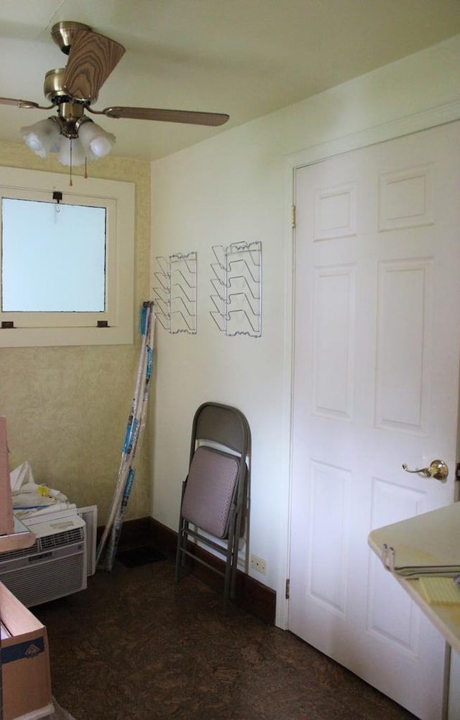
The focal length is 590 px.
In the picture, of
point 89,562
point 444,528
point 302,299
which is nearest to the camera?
point 444,528

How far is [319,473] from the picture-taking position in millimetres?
2662

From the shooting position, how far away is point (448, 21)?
6.29ft

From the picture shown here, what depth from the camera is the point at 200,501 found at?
3.19 metres

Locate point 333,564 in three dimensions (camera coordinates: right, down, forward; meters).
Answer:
(0.46, 0.90, 2.60)

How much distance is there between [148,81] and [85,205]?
1304 millimetres

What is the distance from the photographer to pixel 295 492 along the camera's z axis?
9.14 feet

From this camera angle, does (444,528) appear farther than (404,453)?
No

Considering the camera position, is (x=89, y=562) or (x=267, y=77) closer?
(x=267, y=77)

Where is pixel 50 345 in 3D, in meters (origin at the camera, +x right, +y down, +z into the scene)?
(-1.07, -0.08, 3.52)

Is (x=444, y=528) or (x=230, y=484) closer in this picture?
(x=444, y=528)

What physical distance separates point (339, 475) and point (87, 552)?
1.59 m

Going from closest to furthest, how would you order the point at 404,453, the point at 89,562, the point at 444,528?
the point at 444,528 → the point at 404,453 → the point at 89,562

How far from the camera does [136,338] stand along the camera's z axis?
3.86 meters

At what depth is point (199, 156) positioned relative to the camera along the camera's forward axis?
11.1 ft

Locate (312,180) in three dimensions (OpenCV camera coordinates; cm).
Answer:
(37, -81, 264)

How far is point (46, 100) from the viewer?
2.73m

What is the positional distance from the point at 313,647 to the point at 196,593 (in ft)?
2.58

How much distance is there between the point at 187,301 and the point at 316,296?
1091mm

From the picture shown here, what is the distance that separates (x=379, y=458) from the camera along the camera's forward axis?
2.38 metres

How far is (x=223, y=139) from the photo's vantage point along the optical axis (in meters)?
3.17

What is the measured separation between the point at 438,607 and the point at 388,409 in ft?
4.12

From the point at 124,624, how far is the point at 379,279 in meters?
2.07
